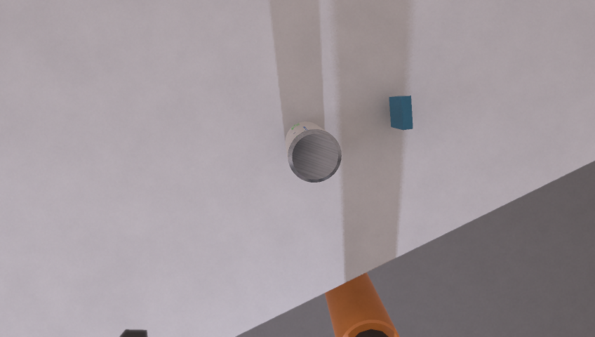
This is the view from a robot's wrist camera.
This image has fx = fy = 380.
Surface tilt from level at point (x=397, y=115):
90°
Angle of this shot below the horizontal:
79°
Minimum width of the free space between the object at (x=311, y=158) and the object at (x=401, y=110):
9 centimetres
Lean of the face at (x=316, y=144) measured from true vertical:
90°
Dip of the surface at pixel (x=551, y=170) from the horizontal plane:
0°
